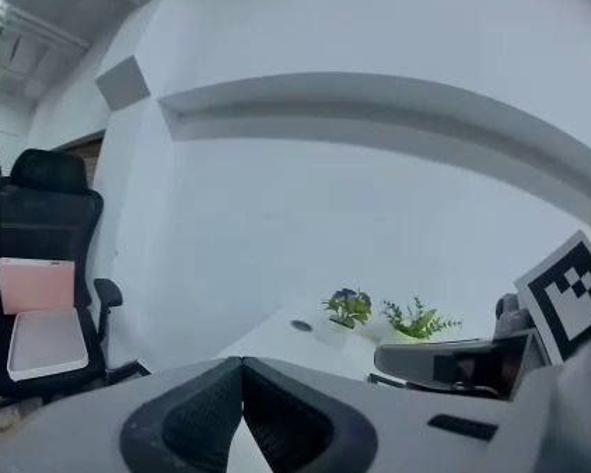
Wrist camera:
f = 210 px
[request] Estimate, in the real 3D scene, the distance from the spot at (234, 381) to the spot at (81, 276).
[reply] 1030 mm
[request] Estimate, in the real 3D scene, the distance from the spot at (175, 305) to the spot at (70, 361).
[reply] 491 mm
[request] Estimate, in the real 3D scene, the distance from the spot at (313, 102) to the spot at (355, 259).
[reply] 563 mm
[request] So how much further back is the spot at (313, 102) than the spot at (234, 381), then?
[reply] 635 mm
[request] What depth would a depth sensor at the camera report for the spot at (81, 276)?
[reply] 605 mm
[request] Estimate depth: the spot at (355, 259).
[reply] 657 mm
